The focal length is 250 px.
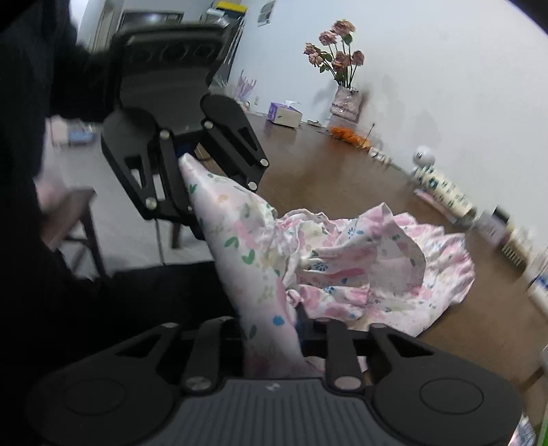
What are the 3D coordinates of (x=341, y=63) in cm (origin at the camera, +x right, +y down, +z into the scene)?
(29.6, -81.5, 88.3)

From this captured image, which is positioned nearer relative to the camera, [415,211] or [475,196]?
[415,211]

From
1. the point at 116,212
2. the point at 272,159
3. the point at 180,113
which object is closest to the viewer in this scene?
the point at 180,113

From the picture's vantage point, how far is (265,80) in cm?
191.4

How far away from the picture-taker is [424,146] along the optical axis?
0.732 meters

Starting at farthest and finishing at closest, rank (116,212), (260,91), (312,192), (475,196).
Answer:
(260,91)
(116,212)
(475,196)
(312,192)

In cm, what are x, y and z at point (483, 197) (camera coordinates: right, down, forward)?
(69.0, -17.0, 62.3)

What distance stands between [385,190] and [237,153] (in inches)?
17.65

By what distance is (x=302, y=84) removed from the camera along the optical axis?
57.40 inches

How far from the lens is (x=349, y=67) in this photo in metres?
0.913

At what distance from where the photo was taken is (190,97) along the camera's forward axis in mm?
169

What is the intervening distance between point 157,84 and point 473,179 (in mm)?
917

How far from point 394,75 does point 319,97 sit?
1.879 ft

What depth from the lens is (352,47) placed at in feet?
3.340

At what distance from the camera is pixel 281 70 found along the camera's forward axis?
5.498ft

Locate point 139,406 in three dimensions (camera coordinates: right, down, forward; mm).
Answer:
(-29, 34, 43)

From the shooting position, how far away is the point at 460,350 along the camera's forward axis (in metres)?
0.185

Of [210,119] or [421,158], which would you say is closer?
[210,119]

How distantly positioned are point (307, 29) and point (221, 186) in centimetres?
198.7

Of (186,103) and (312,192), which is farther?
(312,192)

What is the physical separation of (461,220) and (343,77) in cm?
85.8

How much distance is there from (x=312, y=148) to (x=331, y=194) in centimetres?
31.6

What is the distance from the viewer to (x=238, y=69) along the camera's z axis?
246.1 centimetres
